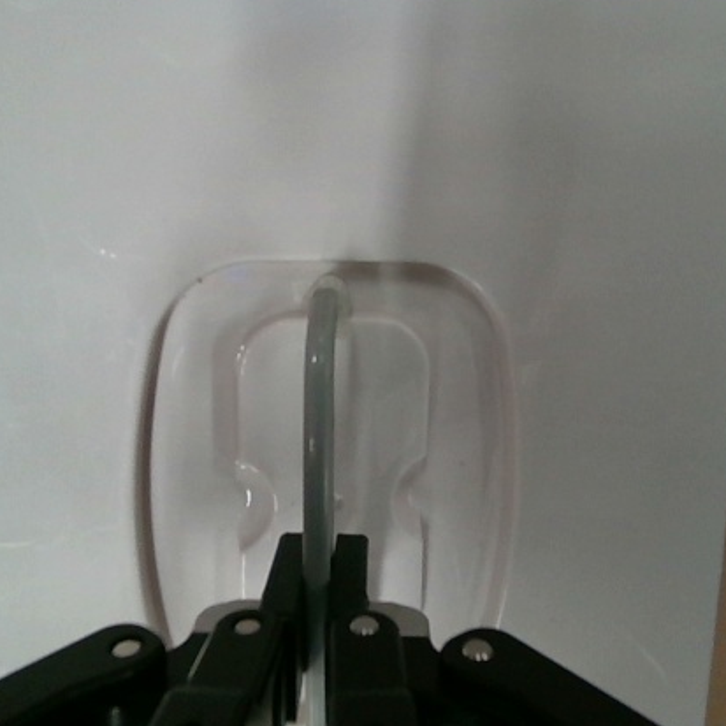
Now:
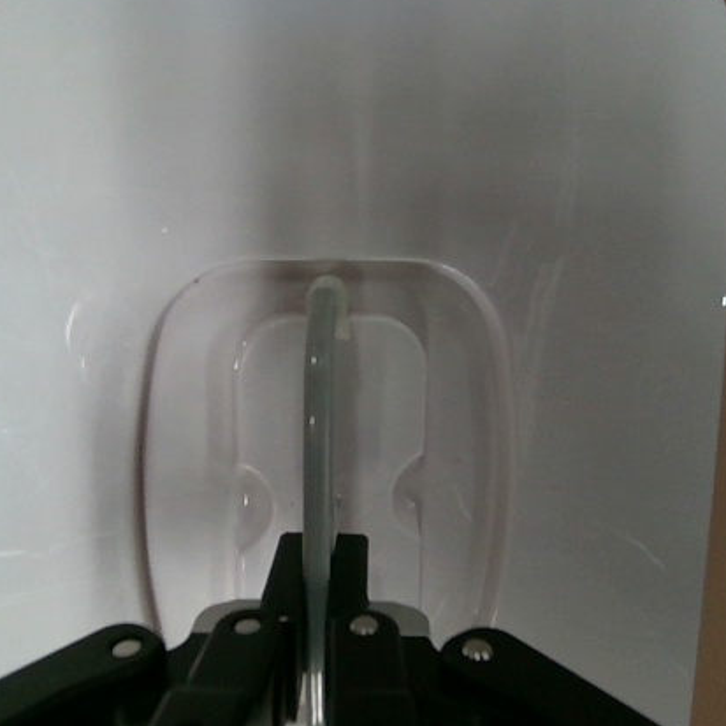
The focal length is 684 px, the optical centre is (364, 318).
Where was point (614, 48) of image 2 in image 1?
[643, 68]
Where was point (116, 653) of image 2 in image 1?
on the gripper
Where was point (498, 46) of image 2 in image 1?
[521, 56]
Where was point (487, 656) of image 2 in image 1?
on the gripper
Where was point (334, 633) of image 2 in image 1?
on the gripper
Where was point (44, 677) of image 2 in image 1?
on the gripper
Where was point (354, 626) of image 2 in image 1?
on the gripper
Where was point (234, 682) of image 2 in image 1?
on the gripper
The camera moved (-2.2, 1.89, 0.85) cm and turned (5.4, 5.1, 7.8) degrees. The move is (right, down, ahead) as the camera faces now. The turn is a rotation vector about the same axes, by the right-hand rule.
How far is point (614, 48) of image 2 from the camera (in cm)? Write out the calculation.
Same point in image 1: (643, 68)
Lens distortion: small
Without the rotation = (643, 68) rotated by (-5.4, -5.1, -7.8) degrees = (537, 116)
Parallax in x = 537 - 614 = -77 px
Pixels from centre = 537 - 364 = 173 px
Depth = (focal length * move right - pixels from centre * move ahead) / parallax = (684 * (-2.2) - 173 * 0.85) / (-77) = (-1504.8 - 147.05) / (-77) = -1651.85 / (-77) = 21.5 cm
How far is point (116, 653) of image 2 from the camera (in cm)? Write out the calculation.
Same point in image 1: it moves with the camera, so can't triangulate
Estimated depth ~ 10.8 cm
